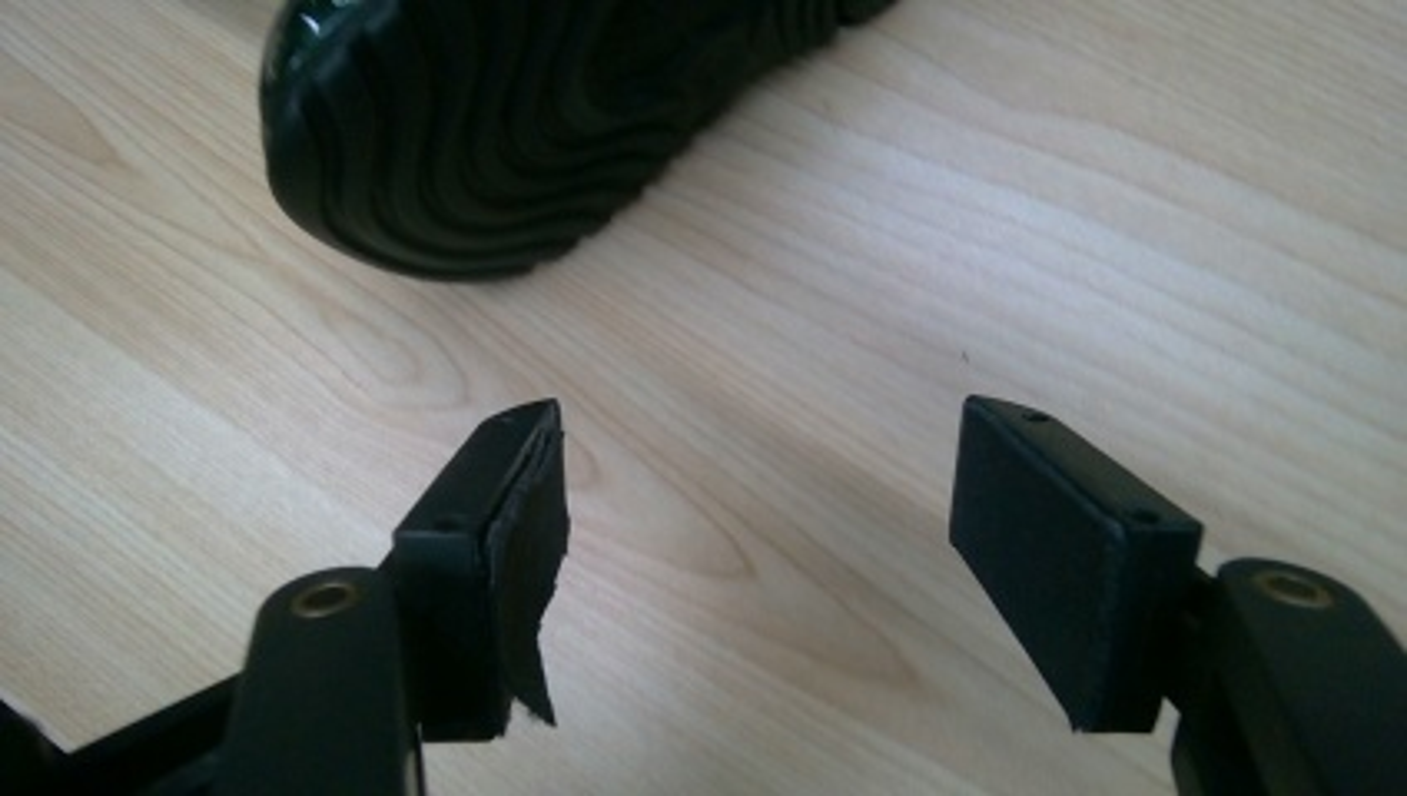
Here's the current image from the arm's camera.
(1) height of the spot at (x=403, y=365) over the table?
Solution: The spot at (x=403, y=365) is 0 mm above the table.
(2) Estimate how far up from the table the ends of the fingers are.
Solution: The tool tip's height over the table is 48 mm.
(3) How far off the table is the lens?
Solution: The camera is 161 mm above the table.
